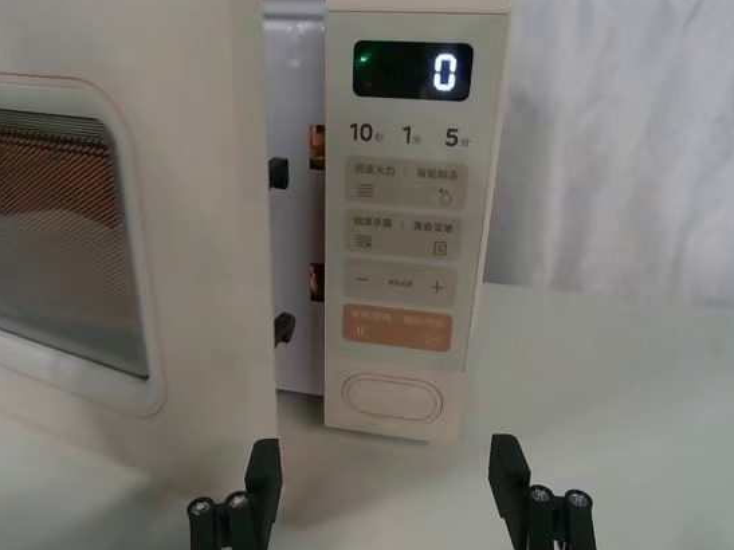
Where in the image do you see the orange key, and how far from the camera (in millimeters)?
[395,326], 285 millimeters

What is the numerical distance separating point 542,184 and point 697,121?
6.37 inches

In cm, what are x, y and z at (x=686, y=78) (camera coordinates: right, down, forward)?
(32.2, -19.8, 53.2)

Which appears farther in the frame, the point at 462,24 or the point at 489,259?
the point at 489,259

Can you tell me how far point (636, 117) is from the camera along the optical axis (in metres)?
0.554

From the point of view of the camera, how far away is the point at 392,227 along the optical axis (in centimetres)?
26.4

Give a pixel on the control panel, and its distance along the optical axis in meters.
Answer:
(408, 220), 0.261 meters

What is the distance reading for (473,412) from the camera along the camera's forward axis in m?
0.363

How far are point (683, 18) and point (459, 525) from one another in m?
0.520

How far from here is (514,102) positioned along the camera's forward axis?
0.570 metres

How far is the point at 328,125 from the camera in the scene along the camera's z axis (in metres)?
0.250

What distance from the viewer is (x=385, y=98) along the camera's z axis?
0.241 metres

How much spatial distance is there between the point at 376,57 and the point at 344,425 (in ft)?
0.678

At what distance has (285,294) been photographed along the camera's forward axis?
31.3cm

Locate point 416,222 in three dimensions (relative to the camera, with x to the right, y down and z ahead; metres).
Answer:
(0.024, -0.026, 0.261)

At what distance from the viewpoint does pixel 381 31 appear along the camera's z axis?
0.756ft

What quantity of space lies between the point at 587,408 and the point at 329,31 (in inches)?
11.76

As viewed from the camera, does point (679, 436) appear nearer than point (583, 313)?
Yes
